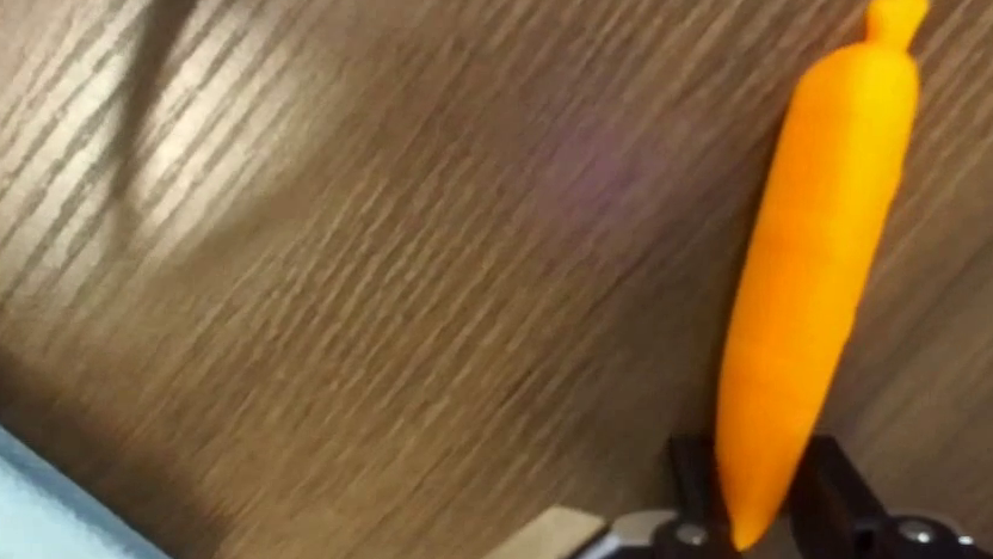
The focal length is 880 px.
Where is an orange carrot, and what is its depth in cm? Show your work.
Location: (806, 246)
Edge pixels: (750, 238), (870, 272)
Span in the image = sqrt((870 - 750)^2 + (272 - 238)^2) = 125 px
True span: about 2.2 cm
Depth = focal length * true span / span in the image = 880 * 2.2 / 125 = 15.5 cm
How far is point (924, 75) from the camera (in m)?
0.16
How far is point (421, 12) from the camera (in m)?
0.15
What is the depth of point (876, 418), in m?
0.19
